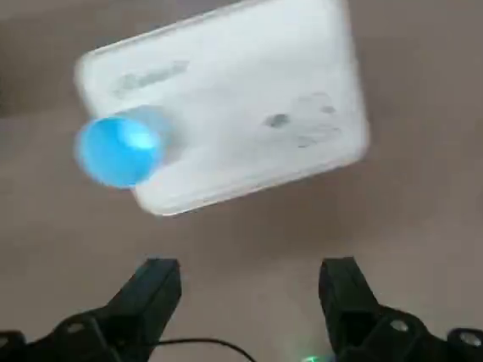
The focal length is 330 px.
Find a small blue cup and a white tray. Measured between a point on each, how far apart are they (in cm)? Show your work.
Small blue cup: at (119, 147), depth ≈ 35.6 cm
White tray: at (255, 75), depth ≈ 38.7 cm
Offset across the image ≈ 17.1 cm
Depth offset = 38.7 - 35.6 = 3.1 cm
Total distance = √(offset across the image² + depth offset²) = √(17.1² + 3.1²) = 17.4 cm
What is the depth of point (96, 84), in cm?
37.6
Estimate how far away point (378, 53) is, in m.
0.39
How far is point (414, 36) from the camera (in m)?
0.38
